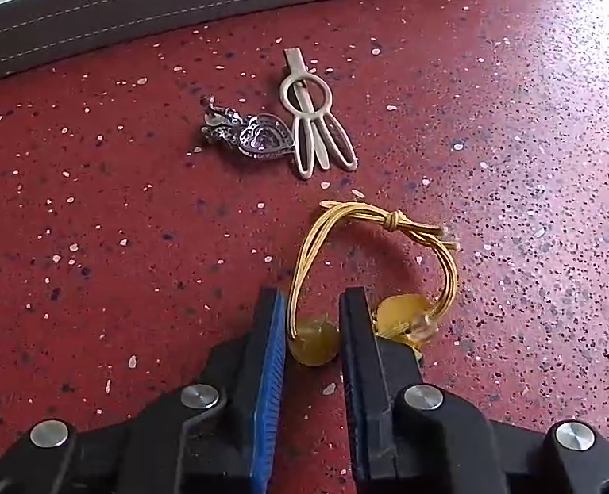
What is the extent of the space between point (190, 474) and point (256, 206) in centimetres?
9.9

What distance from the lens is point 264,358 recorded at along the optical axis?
97mm

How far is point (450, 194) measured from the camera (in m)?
0.163

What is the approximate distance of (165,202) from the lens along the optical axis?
0.155 m

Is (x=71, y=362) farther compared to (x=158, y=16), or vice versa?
(x=158, y=16)

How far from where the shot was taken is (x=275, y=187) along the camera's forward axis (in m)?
0.160

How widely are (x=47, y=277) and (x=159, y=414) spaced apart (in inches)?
3.30

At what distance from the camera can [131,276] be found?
142 mm

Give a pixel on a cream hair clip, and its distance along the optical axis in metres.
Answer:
[312, 118], 0.169 metres

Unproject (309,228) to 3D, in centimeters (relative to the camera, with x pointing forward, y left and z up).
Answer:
(15.3, -0.1, 0.6)

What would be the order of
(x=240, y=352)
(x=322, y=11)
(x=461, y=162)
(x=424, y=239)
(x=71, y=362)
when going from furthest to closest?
(x=322, y=11) → (x=461, y=162) → (x=424, y=239) → (x=71, y=362) → (x=240, y=352)

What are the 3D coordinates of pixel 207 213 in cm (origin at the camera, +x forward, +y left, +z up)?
(15.4, 3.1, 1.0)

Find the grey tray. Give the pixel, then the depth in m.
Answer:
[220,6], 0.192 m

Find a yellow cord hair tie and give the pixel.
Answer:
[371,260]

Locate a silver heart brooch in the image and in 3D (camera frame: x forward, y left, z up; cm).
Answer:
(248,132), at (16.3, 1.9, 3.9)

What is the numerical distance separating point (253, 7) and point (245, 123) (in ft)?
0.244

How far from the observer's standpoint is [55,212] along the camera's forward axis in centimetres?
15.0

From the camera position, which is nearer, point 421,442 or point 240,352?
point 421,442

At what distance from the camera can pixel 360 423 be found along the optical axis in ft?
0.261

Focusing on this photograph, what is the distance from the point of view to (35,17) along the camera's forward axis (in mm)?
159

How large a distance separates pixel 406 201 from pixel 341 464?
86 mm
